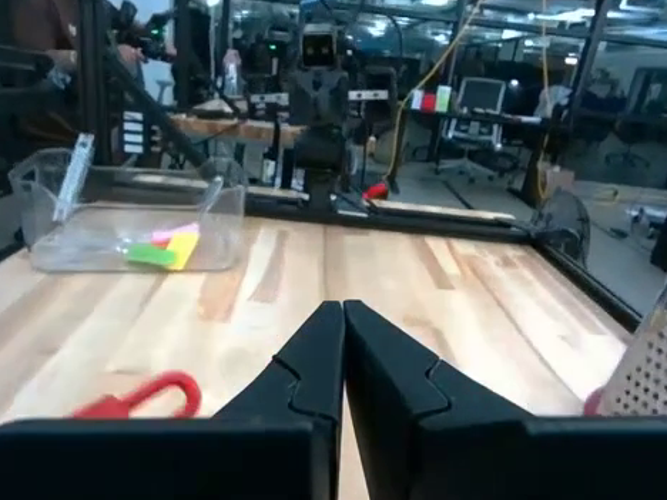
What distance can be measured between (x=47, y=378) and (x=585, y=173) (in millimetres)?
5366

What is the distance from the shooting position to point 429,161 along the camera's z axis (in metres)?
5.099

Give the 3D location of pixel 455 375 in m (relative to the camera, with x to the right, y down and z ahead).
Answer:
(0.018, 0.019, 0.071)

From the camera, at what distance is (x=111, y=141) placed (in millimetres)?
729

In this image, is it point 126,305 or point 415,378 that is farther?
point 126,305

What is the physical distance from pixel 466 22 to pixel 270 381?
5.050 metres

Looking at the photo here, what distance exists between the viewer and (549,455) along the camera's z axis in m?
0.037

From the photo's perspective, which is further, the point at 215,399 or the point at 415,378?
the point at 215,399

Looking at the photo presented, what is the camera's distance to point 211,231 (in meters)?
0.532

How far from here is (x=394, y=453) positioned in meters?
0.070

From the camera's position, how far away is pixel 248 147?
1740 millimetres

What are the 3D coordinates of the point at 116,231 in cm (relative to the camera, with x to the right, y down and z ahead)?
(-24.0, -2.0, 49.8)

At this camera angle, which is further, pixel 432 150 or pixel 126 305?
pixel 432 150

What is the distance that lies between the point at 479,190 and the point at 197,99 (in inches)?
140.84

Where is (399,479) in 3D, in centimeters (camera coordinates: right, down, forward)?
(0.9, 3.3, 6.7)

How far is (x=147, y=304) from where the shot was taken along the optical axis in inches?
18.35

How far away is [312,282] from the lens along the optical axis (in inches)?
22.12

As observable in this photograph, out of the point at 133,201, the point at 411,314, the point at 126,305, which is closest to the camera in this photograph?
the point at 126,305

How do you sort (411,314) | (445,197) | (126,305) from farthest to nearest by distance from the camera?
(445,197), (411,314), (126,305)

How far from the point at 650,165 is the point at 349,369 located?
5.688 m

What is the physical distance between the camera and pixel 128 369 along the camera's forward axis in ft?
1.211

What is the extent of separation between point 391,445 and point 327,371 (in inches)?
0.57

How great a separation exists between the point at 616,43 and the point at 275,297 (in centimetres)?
520.9
